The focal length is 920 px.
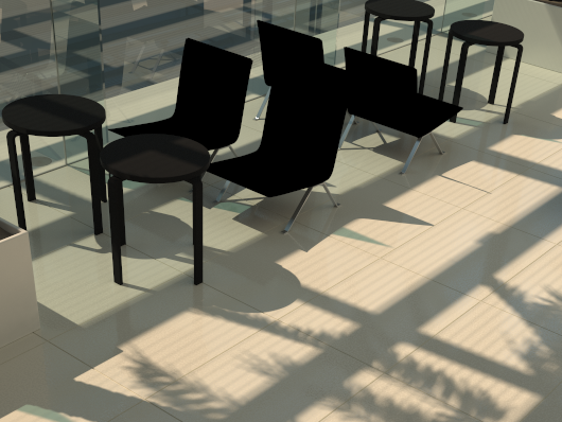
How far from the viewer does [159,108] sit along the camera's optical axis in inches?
328

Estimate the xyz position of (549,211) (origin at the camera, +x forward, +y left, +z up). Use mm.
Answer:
(7438, -2132, -7)

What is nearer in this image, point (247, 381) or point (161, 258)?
point (247, 381)

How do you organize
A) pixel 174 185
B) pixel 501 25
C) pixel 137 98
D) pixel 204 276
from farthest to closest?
pixel 501 25 > pixel 137 98 > pixel 174 185 > pixel 204 276

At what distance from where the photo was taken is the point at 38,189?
7.27 m

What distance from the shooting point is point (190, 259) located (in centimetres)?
643

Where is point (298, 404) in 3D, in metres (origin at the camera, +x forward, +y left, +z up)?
(5.03, -0.10, -1.06)

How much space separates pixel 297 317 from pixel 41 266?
69.2 inches

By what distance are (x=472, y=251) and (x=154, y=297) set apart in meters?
2.35

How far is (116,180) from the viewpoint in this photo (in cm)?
577

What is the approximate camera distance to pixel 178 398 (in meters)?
5.02

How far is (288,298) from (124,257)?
1201mm

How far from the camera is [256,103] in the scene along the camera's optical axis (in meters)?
9.20

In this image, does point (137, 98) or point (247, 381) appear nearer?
point (247, 381)

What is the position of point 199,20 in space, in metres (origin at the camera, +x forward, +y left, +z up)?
(8.40, 0.68, 1.57)

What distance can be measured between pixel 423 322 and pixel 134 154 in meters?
2.10

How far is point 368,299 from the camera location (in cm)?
607

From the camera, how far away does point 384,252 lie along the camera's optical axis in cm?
667

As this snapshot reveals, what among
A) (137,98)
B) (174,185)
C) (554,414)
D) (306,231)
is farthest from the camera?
(137,98)

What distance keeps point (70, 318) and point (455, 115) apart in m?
4.70

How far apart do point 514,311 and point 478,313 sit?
253mm

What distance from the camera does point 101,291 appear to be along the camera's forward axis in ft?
19.7

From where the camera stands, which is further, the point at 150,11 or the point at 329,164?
the point at 150,11
